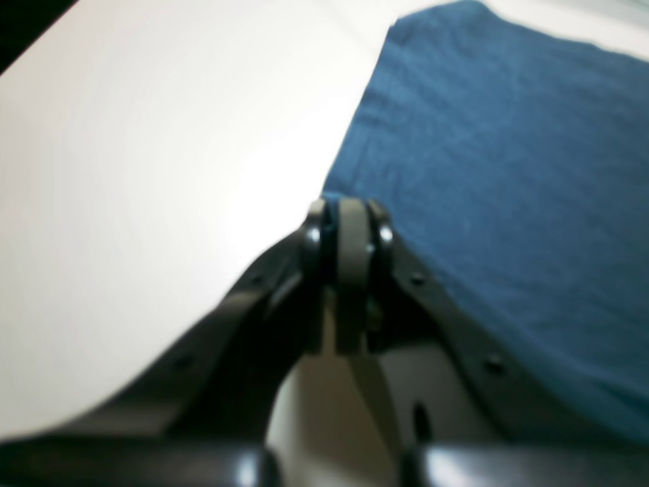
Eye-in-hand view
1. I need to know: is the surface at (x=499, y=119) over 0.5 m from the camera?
no
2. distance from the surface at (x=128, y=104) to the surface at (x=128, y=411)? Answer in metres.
Approximately 0.315 m.
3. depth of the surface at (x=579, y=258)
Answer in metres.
Roughly 0.269 m.
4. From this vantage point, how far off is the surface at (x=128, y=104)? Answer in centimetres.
The camera is 30.4 cm from the surface at (x=128, y=104).
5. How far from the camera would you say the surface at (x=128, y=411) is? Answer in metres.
Approximately 0.052 m.
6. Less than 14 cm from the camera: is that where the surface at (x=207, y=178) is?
no
